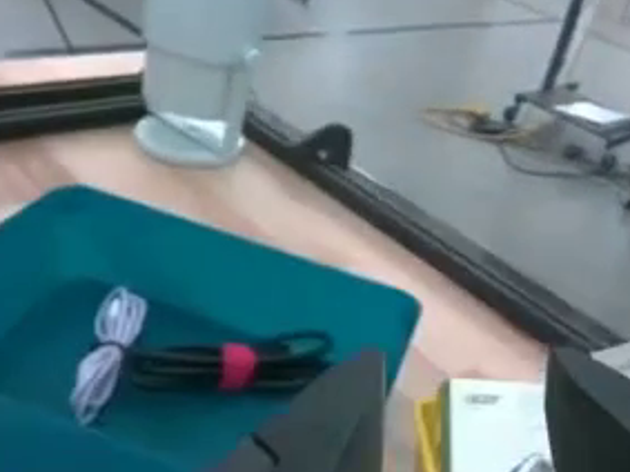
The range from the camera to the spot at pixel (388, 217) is 66 cm.
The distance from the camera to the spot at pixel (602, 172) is 311 cm.
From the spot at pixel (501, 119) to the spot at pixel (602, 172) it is 52 cm.
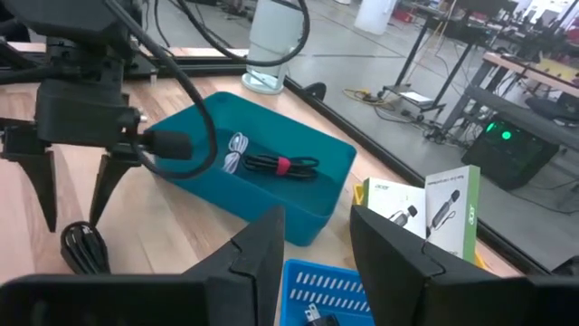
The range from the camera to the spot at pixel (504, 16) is 264 cm.
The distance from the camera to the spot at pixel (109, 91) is 25 cm.
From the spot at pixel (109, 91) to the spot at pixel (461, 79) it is 346 cm.
